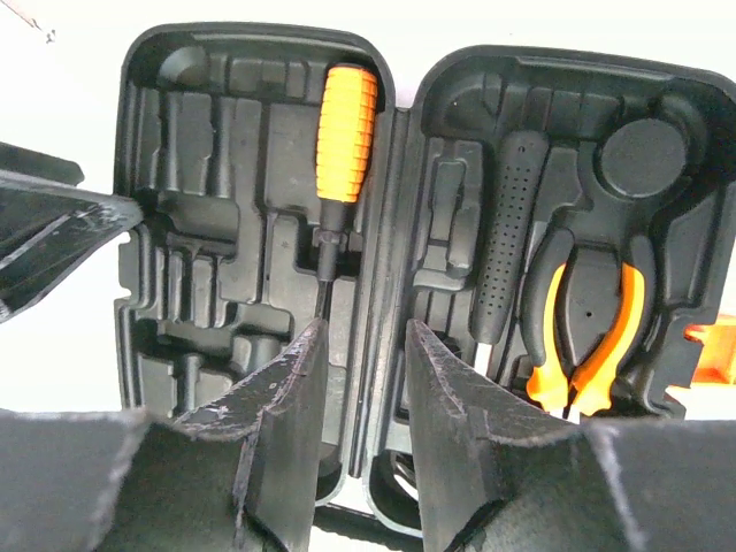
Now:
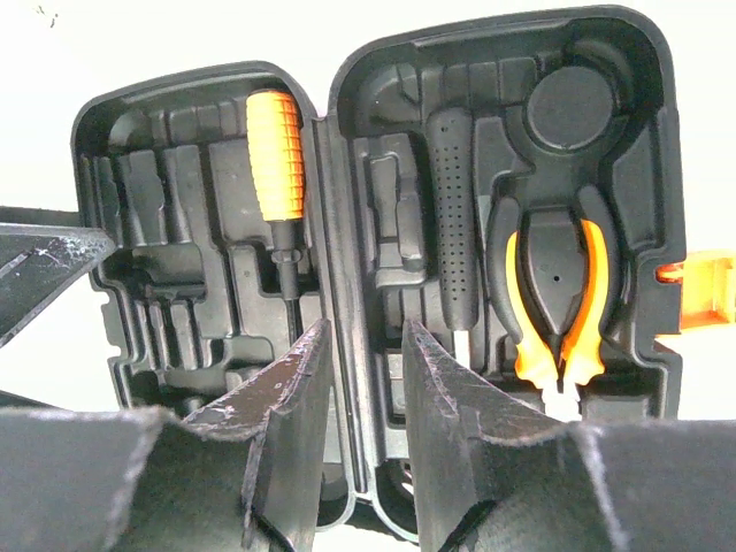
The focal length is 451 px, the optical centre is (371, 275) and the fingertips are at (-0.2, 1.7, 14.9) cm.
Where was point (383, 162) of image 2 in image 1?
[451, 166]
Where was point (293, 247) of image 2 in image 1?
[341, 230]
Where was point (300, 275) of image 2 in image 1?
[339, 257]
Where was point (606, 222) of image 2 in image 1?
[650, 273]
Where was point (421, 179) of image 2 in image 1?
[485, 192]
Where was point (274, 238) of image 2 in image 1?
[324, 216]
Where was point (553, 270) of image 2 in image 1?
[588, 306]
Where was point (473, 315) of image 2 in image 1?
[500, 331]
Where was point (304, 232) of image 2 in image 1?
[355, 217]
